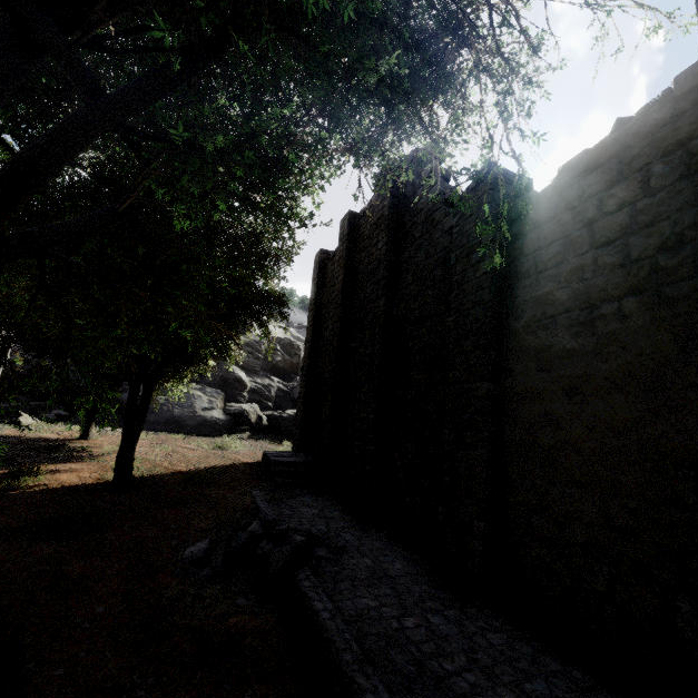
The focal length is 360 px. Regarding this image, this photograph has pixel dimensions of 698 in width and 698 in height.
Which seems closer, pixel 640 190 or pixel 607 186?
pixel 640 190

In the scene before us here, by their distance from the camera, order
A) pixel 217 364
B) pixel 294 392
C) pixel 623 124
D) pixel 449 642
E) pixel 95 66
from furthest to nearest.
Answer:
pixel 294 392, pixel 217 364, pixel 623 124, pixel 449 642, pixel 95 66

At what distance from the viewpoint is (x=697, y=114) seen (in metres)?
4.76

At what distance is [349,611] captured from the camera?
5848 mm

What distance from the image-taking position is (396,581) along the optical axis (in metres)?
7.09

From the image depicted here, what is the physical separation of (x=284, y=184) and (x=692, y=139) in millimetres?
5547

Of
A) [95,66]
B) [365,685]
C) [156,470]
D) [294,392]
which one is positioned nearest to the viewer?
[95,66]

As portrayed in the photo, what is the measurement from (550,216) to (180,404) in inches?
987

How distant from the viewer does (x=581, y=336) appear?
5844 millimetres

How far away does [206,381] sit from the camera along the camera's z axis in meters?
29.3

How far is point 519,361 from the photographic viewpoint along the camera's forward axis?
694 cm

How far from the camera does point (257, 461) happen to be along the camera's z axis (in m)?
18.2

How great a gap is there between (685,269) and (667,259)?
0.28 m

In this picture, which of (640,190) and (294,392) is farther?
(294,392)

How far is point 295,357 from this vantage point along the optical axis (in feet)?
123

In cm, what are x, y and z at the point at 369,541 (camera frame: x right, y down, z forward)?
(51, 495, 921)

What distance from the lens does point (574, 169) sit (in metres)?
6.39

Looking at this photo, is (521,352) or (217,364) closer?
(521,352)

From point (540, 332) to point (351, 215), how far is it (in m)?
12.9

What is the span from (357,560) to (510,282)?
6.91 meters

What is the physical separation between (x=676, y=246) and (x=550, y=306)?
1946 mm

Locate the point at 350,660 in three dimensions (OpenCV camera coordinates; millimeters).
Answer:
(9, 3932, 4529)

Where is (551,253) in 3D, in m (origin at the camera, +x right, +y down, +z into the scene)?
(3.77, -1.79, 6.63)
